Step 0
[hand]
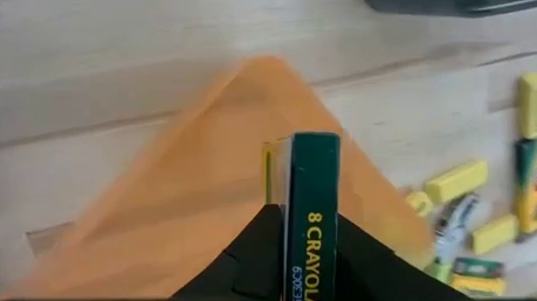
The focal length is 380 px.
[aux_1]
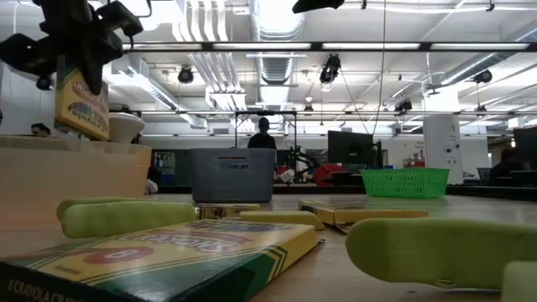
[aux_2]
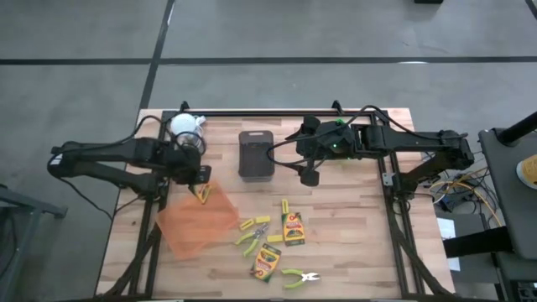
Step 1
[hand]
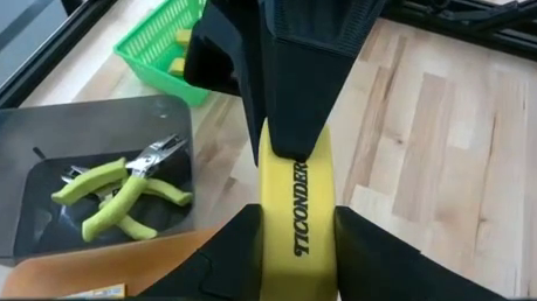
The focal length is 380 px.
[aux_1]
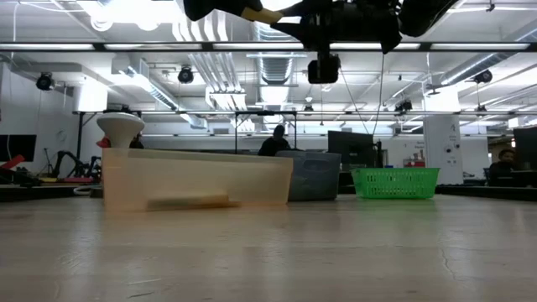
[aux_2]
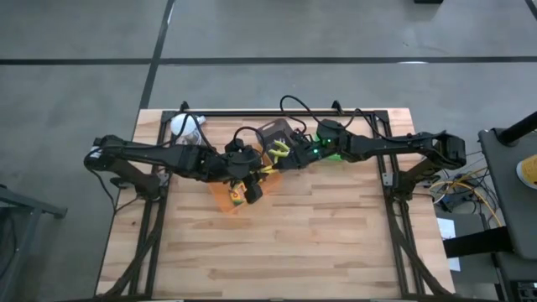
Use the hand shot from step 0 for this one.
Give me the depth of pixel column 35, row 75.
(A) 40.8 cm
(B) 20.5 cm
(B) 20.5 cm
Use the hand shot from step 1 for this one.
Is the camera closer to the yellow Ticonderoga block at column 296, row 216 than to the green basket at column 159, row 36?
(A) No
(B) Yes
(B) Yes
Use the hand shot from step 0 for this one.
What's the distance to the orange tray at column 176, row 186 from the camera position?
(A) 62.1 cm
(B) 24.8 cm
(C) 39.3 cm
(B) 24.8 cm
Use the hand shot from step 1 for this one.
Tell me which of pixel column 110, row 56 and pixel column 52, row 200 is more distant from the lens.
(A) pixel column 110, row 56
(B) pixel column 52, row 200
(A) pixel column 110, row 56
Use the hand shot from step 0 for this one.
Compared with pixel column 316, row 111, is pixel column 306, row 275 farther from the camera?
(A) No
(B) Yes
(A) No
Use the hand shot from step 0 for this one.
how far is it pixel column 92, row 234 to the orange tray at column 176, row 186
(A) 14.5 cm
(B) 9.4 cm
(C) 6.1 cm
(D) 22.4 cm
(C) 6.1 cm
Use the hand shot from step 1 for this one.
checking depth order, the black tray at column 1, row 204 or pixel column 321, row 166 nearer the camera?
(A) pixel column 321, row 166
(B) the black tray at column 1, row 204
(A) pixel column 321, row 166
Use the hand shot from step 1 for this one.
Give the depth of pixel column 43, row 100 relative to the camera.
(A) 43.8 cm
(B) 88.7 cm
(A) 43.8 cm
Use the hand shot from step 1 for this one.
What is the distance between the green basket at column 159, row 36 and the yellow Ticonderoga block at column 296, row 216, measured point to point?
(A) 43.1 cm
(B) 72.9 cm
(A) 43.1 cm
